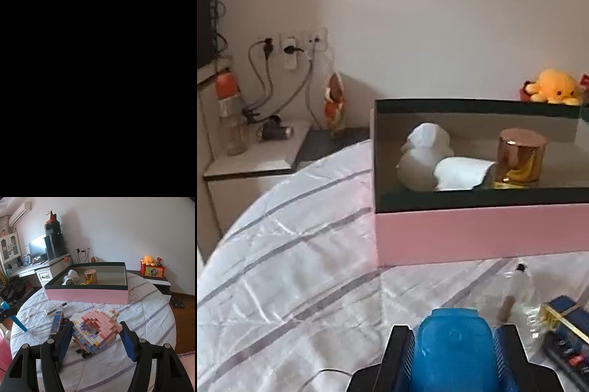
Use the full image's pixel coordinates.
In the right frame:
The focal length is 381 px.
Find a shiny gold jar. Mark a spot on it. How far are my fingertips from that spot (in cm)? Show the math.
Where the fingertips would meet: at (448, 338), depth: about 13.1 cm
Shiny gold jar: at (521, 158), depth: about 35.1 cm
Ahead = object depth - fingertip depth = 35.1 - 13.1 = 22.0 cm
Right of the fingertips: about 6.9 cm
Down from the fingertips: about -11.1 cm
Distance = sqrt(ahead^2 + right^2 + down^2) = sqrt(22.0^2 + 6.9^2 + (-11.1)^2) = 25.6 cm
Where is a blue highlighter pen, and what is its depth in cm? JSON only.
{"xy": [455, 386], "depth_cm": 9.6}
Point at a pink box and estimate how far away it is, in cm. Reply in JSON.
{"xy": [531, 229], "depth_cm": 28.0}
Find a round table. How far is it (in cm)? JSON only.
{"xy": [288, 290], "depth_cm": 24.1}
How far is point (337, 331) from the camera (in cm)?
21.8
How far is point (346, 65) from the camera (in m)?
1.208
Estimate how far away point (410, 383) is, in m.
0.101
